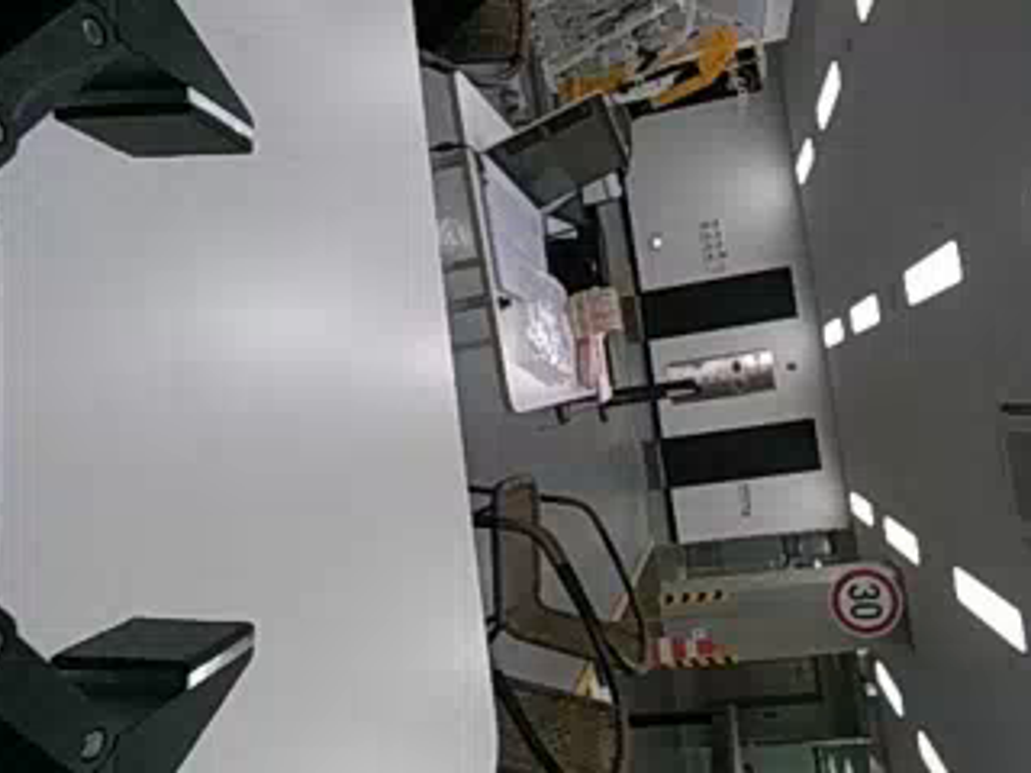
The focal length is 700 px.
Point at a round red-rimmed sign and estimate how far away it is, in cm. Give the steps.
Location: (868, 591)
Opposite edges: (832, 602), (903, 602)
Span in pixels = 903 − 832 = 71 px
Physical span ≈ 44.1 cm
Distance = focal length × physical span ÷ span in pixels = 700 × 44.1 ÷ 71 = 434.8 cm
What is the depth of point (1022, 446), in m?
3.909
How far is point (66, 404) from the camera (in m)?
0.265
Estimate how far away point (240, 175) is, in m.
0.389
